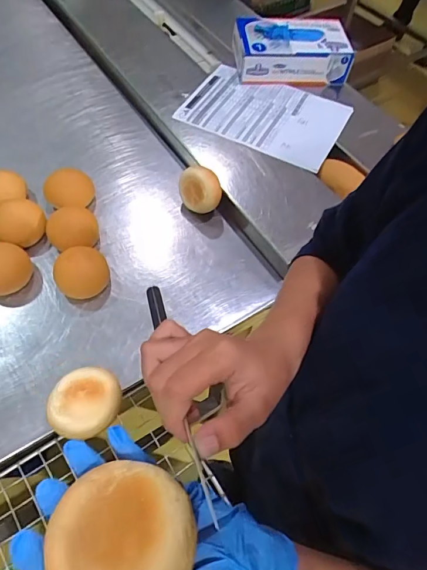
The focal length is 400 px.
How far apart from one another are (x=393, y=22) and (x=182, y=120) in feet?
7.037

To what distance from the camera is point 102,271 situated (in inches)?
22.85

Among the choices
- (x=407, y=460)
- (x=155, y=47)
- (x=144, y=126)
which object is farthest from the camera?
(x=155, y=47)

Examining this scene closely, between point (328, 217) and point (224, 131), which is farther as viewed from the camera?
point (224, 131)

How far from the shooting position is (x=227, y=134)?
73.7cm

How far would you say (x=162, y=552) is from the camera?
203mm

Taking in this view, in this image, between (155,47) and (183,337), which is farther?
(155,47)

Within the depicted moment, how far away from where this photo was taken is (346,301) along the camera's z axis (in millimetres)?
413

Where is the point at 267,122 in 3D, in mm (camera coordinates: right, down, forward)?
(100, -302, 751)

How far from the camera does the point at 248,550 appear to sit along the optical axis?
24.4cm

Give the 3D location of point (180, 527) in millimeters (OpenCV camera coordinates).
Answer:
(-18, 128, 214)

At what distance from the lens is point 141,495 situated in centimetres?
22.5

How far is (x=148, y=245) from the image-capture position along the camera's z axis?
2.157ft

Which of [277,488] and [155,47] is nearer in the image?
[277,488]

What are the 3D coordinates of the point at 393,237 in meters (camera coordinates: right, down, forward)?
(0.180, -0.048, 0.404)

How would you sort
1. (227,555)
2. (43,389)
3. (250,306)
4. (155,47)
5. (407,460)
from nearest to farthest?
(227,555)
(407,460)
(43,389)
(250,306)
(155,47)

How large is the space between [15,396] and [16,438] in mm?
52

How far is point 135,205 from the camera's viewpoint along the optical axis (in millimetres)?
700

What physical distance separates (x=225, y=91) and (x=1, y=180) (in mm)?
445

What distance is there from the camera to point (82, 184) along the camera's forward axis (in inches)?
26.96

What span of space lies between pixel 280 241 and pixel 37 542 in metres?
0.502

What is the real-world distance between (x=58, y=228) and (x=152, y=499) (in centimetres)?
50.7

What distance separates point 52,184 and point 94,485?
52.6 centimetres
